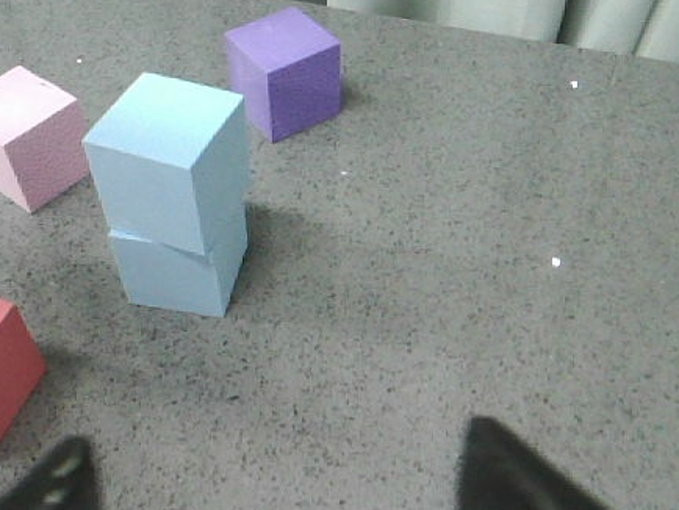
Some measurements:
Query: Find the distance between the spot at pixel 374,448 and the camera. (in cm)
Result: 39.2 cm
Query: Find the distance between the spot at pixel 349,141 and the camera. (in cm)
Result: 55.5 cm
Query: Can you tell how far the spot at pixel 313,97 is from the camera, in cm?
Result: 54.8 cm
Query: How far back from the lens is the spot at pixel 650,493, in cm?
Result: 38.0 cm
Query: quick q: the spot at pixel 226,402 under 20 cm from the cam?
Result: no
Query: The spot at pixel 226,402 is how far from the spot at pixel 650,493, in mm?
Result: 212 mm
